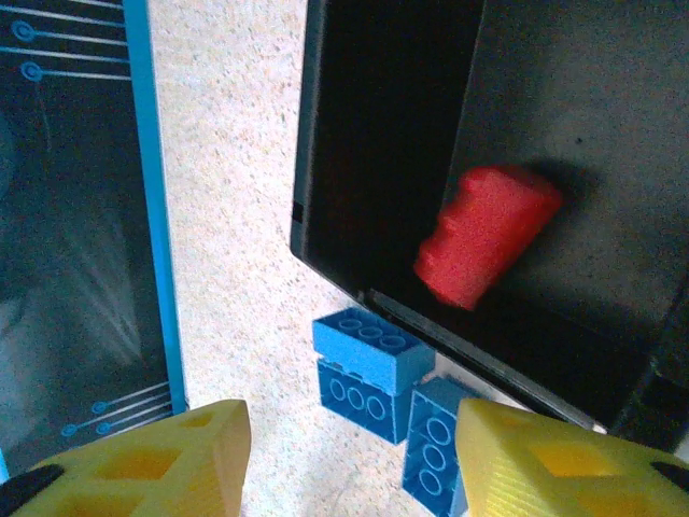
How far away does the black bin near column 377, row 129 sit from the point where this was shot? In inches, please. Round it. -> The depth is 6 inches.
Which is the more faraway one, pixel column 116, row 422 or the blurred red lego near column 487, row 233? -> I'd go with pixel column 116, row 422.
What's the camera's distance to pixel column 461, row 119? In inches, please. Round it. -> About 7 inches from the camera.
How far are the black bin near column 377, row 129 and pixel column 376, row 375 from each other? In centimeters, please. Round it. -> roughly 12 centimeters
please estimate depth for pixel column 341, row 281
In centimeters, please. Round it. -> 16 centimeters, roughly.
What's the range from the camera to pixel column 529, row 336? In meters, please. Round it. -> Close to 0.15 meters.
